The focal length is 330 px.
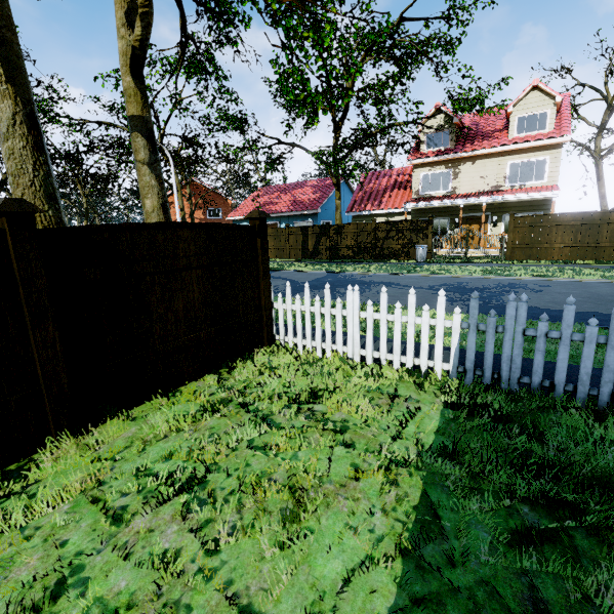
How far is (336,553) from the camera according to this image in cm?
199

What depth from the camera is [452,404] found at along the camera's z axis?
3653 mm

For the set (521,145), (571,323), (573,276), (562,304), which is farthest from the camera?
(521,145)

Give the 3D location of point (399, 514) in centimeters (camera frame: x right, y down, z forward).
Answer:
(62, 141, 226)

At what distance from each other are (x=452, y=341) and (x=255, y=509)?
3.07 m

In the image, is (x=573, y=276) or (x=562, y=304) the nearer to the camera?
(x=562, y=304)

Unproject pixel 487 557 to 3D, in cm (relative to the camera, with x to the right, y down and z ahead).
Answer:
(103, 144, 192)

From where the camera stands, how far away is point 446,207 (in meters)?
22.0

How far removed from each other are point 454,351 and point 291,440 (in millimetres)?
2412

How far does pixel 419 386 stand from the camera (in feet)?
13.5

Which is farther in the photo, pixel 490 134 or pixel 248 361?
pixel 490 134

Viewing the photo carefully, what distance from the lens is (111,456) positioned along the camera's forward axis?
2884 millimetres

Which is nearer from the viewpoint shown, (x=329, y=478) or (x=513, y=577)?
(x=513, y=577)

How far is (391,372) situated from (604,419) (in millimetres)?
2197

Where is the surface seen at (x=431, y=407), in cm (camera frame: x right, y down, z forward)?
(137, 112, 370)

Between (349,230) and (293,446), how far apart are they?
65.6ft

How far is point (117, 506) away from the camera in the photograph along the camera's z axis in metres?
2.35

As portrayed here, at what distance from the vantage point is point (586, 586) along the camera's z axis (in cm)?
176

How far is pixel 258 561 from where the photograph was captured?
1.94 metres

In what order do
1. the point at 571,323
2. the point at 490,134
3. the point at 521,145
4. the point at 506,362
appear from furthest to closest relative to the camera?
the point at 490,134
the point at 521,145
the point at 506,362
the point at 571,323

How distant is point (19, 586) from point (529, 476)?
3349mm

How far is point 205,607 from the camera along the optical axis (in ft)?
5.58

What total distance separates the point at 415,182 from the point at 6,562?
24.8 metres
